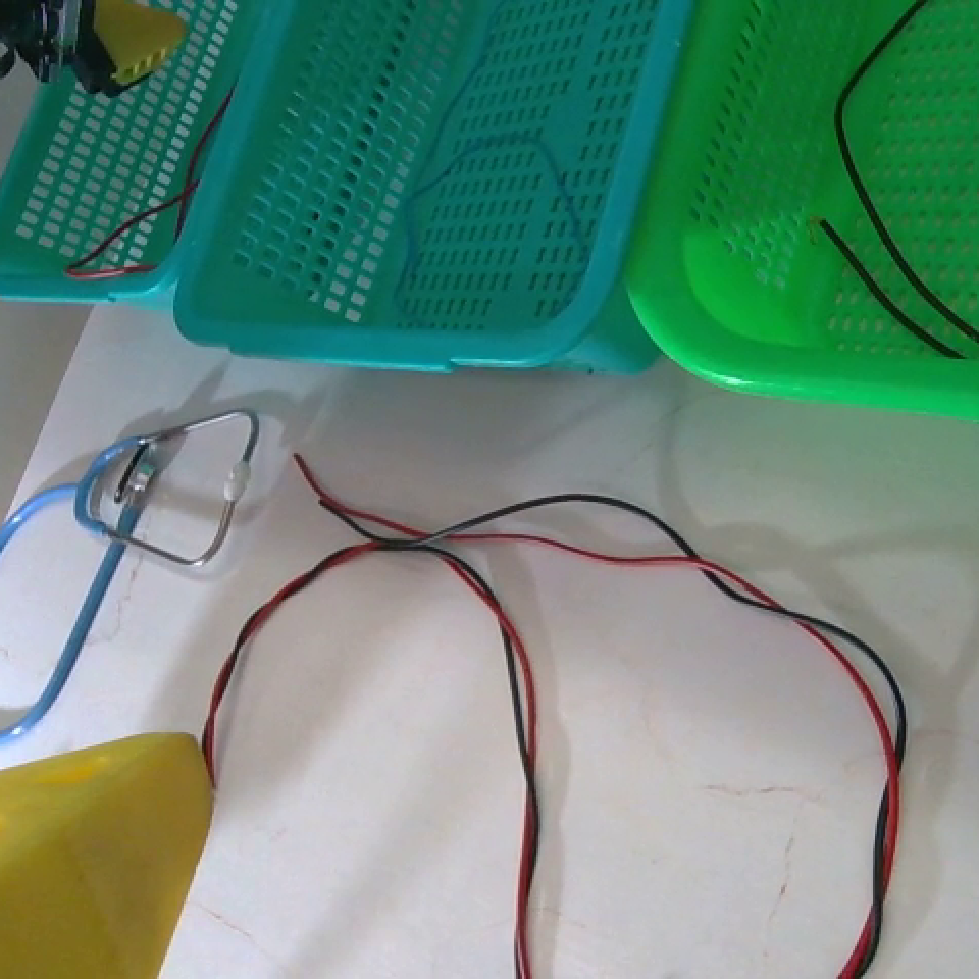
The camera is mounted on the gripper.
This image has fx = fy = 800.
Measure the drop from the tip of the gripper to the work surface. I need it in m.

The fingertips are 0.226 m off the work surface.

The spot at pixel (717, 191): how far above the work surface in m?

Measured up from the work surface, the spot at pixel (717, 191) is at 0.071 m.

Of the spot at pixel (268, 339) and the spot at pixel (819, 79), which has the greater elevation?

The one that's higher is the spot at pixel (268, 339).

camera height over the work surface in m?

The camera is 0.314 m above the work surface.

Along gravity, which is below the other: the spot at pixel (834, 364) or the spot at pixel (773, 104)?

The one that's lower is the spot at pixel (773, 104).

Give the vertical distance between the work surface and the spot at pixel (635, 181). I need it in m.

The spot at pixel (635, 181) is 0.107 m above the work surface.

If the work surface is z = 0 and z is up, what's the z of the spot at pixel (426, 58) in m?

The spot at pixel (426, 58) is 0.025 m above the work surface.

